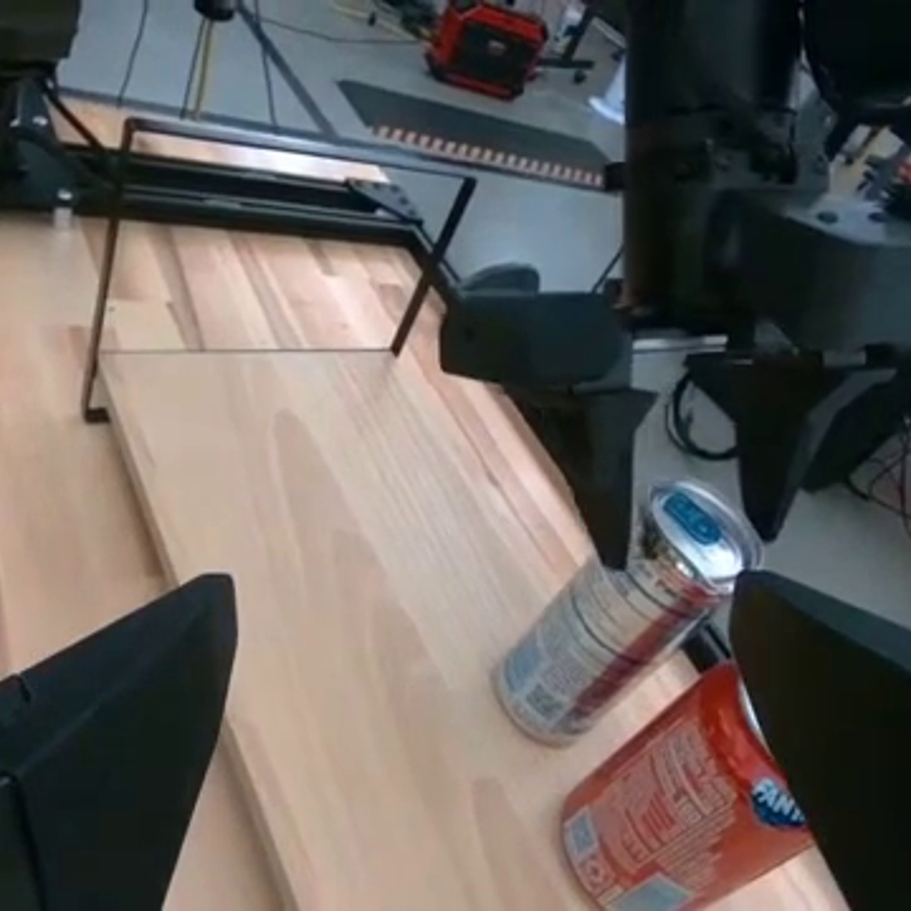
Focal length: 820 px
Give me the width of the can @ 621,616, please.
4.8 cm
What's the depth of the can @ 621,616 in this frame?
32.7 cm
